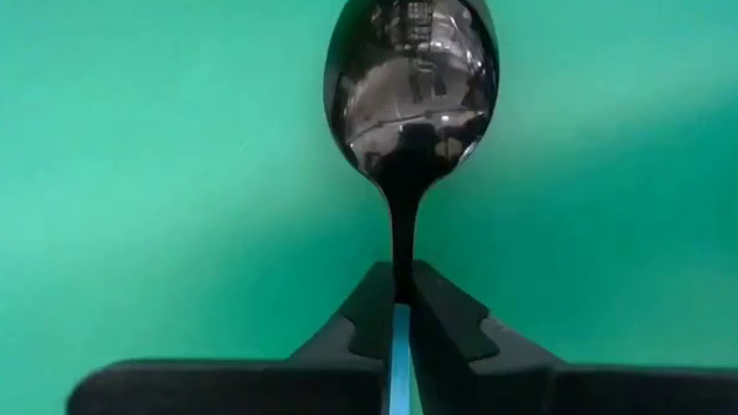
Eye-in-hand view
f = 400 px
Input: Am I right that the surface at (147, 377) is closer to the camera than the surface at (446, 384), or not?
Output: Yes.
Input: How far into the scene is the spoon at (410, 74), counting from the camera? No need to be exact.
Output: Around 84mm.
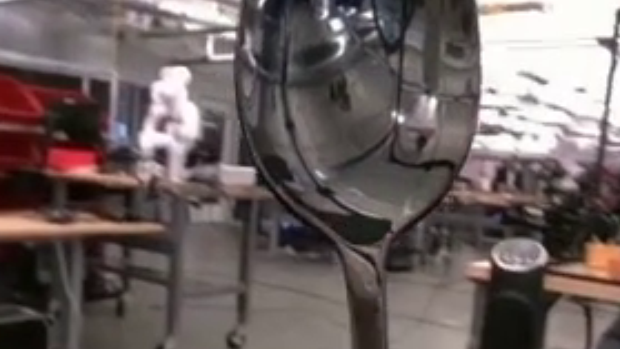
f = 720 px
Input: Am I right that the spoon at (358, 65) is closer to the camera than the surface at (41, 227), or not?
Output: Yes.
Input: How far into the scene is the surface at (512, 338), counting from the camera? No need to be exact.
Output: Around 1535mm.
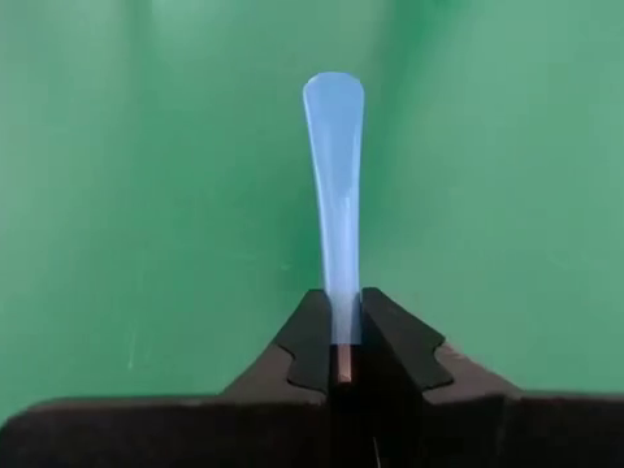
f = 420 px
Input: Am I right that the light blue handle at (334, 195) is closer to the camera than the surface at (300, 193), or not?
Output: Yes.
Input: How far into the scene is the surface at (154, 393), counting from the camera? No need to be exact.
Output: Around 160mm.
